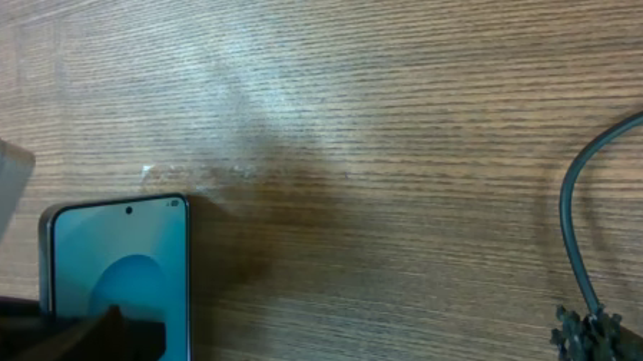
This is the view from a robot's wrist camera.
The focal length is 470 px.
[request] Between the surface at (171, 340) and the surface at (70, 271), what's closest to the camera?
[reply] surface at (70, 271)
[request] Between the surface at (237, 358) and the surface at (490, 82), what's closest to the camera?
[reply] surface at (490, 82)
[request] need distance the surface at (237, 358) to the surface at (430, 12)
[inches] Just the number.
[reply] 7.3
